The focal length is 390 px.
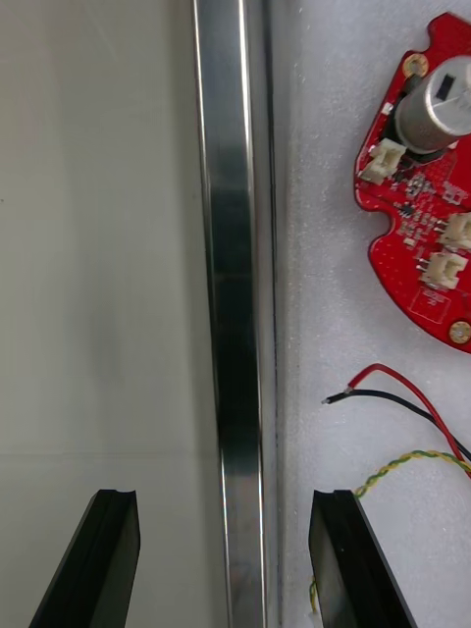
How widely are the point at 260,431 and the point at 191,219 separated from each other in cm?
6.4

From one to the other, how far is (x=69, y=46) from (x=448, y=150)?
104 mm

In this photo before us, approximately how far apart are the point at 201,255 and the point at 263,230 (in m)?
0.03

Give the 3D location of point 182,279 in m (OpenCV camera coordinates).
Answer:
(-0.014, -0.011, 0.121)

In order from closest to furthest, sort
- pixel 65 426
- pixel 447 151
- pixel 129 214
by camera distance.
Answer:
1. pixel 447 151
2. pixel 129 214
3. pixel 65 426

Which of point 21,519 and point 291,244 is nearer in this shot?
point 291,244

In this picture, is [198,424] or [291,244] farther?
[198,424]

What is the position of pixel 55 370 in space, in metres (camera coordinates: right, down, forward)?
(-0.059, 0.019, 0.132)

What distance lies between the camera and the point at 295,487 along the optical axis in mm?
133

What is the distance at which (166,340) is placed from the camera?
12.7cm

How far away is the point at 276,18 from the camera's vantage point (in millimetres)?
97

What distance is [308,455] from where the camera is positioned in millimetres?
130

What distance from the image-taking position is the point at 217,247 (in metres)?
0.09

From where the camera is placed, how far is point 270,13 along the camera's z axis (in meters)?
0.10

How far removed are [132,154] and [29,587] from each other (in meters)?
0.17

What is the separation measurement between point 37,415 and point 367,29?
0.508 ft

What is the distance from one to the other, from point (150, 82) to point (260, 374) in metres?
0.09

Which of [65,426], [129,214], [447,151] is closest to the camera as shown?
[447,151]

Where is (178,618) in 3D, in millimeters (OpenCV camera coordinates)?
(-20, 127, 160)

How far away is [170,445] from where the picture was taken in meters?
0.14

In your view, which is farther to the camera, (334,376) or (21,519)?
(21,519)

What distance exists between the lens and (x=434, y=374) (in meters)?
0.12

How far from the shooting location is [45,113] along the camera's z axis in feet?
0.35
